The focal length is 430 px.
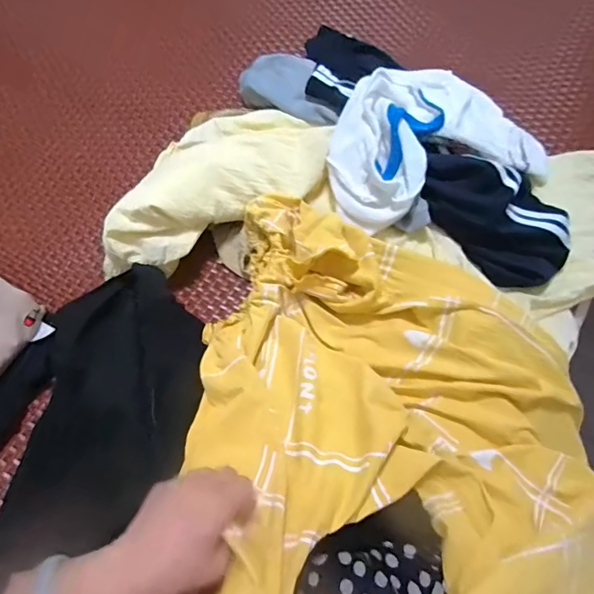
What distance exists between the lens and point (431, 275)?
1.827 feet

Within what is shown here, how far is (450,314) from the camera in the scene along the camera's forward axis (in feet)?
1.746

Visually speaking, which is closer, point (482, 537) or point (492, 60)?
point (482, 537)

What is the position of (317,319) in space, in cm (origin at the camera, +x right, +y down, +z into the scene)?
(2.7, 3.0, 56.8)

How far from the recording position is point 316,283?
540 millimetres

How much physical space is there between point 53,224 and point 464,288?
0.616m

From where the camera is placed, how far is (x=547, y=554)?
39.1cm

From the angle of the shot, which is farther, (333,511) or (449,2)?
(449,2)

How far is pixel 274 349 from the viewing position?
1.733 ft

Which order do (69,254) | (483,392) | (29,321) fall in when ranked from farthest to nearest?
(69,254) → (29,321) → (483,392)

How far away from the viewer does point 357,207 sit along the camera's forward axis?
0.573 meters

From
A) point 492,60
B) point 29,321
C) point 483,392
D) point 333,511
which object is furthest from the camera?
point 492,60

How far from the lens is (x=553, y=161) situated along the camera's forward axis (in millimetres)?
676

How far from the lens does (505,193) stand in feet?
1.822

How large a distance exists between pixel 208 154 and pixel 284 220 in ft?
0.450

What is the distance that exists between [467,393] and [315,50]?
2.031 feet

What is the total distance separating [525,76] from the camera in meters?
0.757

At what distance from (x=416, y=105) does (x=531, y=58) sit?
0.363m

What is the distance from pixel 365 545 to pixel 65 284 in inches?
20.58

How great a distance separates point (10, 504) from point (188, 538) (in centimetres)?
29.4

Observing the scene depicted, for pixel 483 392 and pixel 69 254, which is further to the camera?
pixel 69 254

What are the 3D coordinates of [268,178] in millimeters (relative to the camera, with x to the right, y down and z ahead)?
(-40, -168, 605)

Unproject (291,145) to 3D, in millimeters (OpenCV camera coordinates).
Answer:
(-7, -221, 626)
